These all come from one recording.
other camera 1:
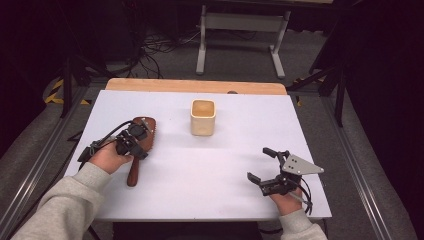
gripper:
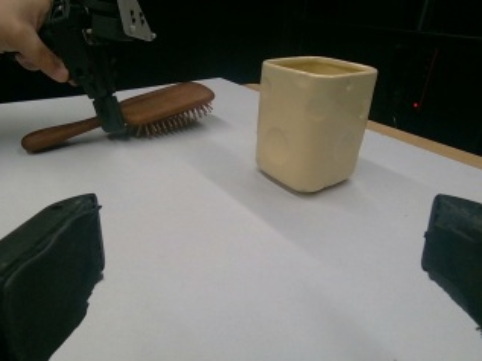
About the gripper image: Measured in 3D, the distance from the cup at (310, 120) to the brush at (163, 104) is 221 mm.
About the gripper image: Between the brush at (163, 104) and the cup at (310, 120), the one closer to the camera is the cup.
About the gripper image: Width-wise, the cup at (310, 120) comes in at 98 mm.
